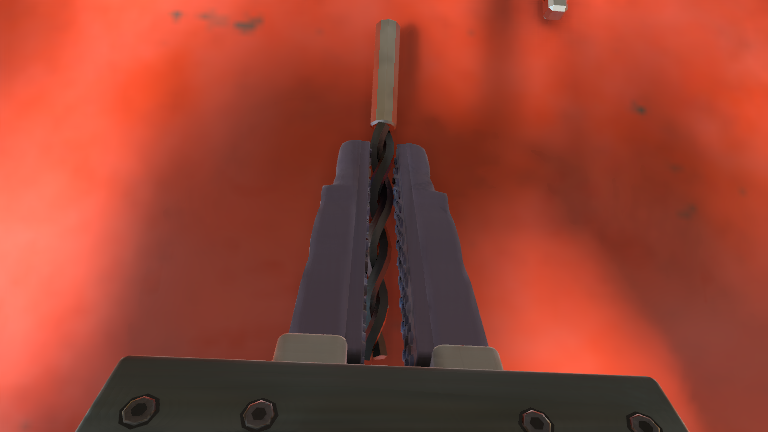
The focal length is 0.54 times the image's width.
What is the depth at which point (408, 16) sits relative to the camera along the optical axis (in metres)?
0.244

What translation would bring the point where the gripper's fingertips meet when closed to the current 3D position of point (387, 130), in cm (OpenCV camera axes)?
(0.2, -1.3, 0.3)

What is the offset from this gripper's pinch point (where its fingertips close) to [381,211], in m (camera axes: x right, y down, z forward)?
(0.000, 0.020, -0.007)

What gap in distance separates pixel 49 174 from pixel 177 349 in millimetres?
109

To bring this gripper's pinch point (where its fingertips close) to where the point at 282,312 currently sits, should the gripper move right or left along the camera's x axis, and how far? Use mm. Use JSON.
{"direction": "left", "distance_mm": 47}

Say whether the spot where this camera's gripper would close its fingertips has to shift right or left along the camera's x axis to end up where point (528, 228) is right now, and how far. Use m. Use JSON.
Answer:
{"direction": "right", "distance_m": 0.075}

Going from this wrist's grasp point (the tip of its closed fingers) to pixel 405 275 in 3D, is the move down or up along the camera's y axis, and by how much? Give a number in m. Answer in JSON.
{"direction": "down", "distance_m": 0.036}

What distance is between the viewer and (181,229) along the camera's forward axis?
20.6 cm

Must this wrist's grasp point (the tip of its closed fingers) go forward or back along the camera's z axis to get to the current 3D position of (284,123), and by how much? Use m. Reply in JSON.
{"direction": "forward", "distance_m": 0.056}

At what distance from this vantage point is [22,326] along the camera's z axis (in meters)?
0.191

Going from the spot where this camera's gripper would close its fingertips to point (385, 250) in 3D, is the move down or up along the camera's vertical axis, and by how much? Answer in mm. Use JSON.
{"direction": "down", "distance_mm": 34}

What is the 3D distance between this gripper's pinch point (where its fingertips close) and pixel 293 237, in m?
0.069

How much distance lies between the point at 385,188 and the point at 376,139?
0.066ft

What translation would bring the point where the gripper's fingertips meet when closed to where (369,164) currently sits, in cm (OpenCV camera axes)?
(-0.4, 0.3, -1.5)

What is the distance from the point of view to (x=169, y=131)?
0.714 feet

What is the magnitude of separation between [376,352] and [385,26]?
0.132 metres

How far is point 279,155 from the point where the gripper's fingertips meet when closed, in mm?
75

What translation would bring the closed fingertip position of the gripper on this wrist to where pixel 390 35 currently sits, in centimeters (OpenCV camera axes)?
(0.4, -5.5, 1.1)

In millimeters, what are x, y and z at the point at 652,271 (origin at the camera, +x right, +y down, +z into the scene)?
(138, 29, 217)

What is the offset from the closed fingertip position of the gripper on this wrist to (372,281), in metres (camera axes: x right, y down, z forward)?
(-0.003, 0.045, -0.013)
